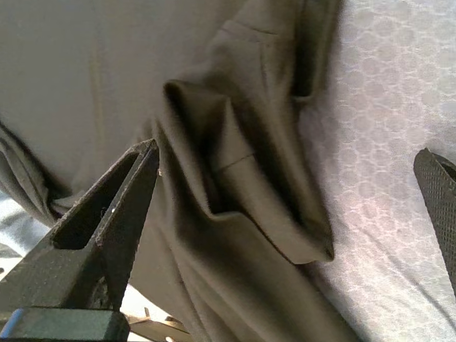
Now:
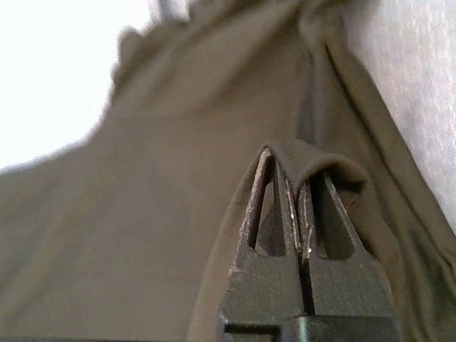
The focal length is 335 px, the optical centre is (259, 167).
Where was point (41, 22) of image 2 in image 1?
out of view
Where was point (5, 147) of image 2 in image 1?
out of view
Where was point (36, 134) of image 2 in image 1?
out of view
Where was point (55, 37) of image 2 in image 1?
out of view
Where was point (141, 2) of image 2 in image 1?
out of view
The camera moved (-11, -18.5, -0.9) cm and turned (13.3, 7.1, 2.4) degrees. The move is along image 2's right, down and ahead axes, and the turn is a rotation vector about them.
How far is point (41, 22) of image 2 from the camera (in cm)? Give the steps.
Same point in image 1: out of view, so can't triangulate
Depth ~ 36.4 cm
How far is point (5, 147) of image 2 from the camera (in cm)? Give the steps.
Same point in image 1: out of view, so can't triangulate
Depth ~ 42.1 cm
